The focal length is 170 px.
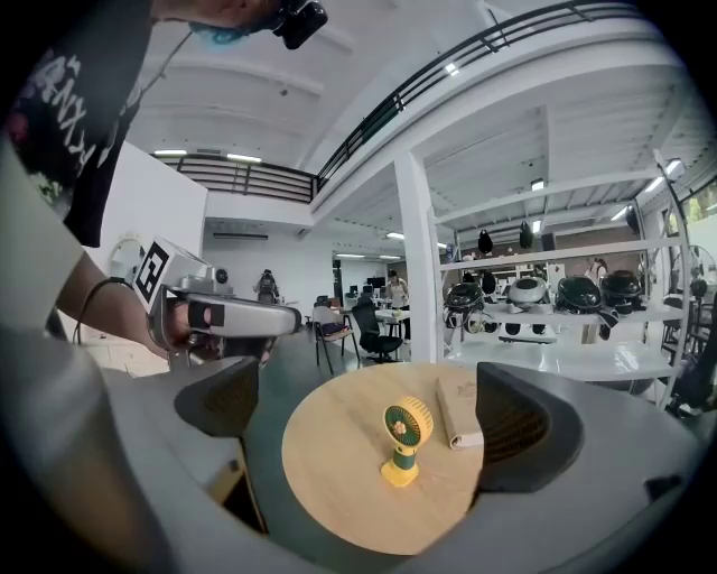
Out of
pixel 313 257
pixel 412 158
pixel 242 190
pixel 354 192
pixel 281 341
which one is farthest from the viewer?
pixel 313 257

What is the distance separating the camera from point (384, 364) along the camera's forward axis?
0.622m

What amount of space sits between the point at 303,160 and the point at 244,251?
3.111m

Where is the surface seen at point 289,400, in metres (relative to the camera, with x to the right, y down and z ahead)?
(-0.691, 1.165, 1.419)

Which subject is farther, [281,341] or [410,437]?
[281,341]

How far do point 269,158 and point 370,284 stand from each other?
5.668 m

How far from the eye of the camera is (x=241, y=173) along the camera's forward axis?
8.556ft

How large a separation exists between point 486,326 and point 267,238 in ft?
13.860

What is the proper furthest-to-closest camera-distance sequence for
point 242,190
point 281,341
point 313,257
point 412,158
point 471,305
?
point 313,257 > point 281,341 > point 242,190 > point 412,158 > point 471,305

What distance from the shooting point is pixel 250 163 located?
269.7cm

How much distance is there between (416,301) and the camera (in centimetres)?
148.0

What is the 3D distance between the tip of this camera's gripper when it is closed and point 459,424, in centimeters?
33.0

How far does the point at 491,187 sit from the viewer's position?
2.273 meters

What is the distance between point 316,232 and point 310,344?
2699mm

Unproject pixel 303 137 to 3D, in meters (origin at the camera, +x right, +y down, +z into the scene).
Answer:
(-1.692, -4.407, 4.040)

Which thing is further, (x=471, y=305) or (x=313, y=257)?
(x=313, y=257)

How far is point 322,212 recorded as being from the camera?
117.58 inches

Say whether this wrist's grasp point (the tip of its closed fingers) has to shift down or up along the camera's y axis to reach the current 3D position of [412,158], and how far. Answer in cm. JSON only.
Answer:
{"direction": "up", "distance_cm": 130.0}

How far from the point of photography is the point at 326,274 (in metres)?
4.881

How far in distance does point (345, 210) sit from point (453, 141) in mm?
1992

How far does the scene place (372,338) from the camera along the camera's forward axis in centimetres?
238.1

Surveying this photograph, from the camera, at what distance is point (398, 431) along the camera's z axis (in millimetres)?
203

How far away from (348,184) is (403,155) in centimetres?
101.2

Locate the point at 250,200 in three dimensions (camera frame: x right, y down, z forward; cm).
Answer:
(-204.6, -156.9, 268.4)

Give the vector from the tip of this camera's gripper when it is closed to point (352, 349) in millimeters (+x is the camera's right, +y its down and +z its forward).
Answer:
(-112, 1086, 2715)

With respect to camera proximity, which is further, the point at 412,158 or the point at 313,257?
the point at 313,257

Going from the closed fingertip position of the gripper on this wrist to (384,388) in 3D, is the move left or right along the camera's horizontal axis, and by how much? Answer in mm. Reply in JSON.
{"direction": "right", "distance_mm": 86}
